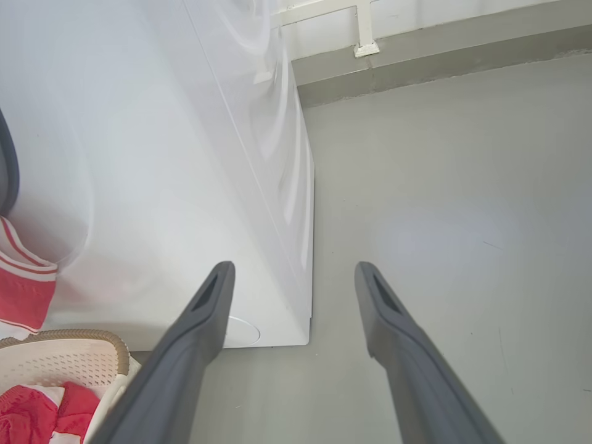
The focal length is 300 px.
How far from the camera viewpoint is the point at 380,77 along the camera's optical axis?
765 millimetres

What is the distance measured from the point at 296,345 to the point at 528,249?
34.7cm

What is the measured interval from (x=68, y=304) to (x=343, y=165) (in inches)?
20.55

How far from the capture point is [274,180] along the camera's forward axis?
0.970ft

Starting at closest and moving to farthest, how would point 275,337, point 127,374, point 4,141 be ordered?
point 4,141 < point 127,374 < point 275,337

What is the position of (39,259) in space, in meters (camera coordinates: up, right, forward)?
(-0.035, -0.243, 0.271)

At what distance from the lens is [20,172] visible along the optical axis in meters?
0.212

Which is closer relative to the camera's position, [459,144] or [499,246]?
[499,246]

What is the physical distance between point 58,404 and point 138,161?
419 mm

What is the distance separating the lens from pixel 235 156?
20.4cm

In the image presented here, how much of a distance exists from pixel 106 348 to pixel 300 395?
232 mm

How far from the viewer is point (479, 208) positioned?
49.2cm

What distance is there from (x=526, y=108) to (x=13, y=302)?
87.1cm

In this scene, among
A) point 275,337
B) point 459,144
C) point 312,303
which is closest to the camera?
point 275,337

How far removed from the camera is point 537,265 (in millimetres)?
408

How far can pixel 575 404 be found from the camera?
0.959ft

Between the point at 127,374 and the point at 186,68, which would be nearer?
the point at 186,68

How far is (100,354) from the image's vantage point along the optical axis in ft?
1.152

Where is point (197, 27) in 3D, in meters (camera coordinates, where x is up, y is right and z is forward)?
(0.108, -0.055, 0.163)

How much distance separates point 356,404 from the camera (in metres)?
0.338

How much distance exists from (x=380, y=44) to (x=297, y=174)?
0.632m

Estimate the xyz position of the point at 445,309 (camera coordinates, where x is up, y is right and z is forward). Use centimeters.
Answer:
(-11.4, 19.4, 40.0)

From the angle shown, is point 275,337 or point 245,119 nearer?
point 245,119
